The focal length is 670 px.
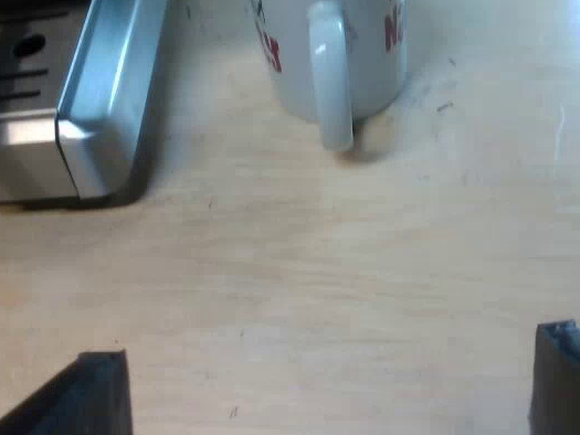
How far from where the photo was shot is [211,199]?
0.365m

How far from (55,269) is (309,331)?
0.461 ft

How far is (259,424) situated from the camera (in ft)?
0.943

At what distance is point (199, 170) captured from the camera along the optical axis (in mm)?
379

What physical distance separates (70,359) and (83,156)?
9.8 cm

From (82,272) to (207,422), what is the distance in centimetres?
11.0

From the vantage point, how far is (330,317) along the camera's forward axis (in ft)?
1.021

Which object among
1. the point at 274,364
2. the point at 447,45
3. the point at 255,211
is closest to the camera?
the point at 274,364

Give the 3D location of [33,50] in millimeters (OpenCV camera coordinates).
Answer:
(-141, -92, 384)

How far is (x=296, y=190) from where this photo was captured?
35.9cm

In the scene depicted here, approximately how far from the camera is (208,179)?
374mm

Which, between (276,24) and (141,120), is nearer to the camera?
(276,24)

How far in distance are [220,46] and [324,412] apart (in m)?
0.251

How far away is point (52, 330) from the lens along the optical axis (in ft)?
1.096

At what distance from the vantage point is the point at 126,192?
1.241ft

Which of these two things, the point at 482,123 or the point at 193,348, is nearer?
the point at 193,348

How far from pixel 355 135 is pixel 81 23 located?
0.531ft

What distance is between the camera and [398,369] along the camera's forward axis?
0.955 ft

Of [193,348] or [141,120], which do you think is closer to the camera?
[193,348]

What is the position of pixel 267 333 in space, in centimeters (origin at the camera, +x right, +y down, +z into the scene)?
(-1.0, 5.4, 31.2)

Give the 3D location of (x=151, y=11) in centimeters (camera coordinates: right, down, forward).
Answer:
(-8.2, -12.2, 41.1)

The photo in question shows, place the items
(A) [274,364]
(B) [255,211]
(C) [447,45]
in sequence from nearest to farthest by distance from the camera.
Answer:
(A) [274,364] < (B) [255,211] < (C) [447,45]

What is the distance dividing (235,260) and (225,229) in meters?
0.021
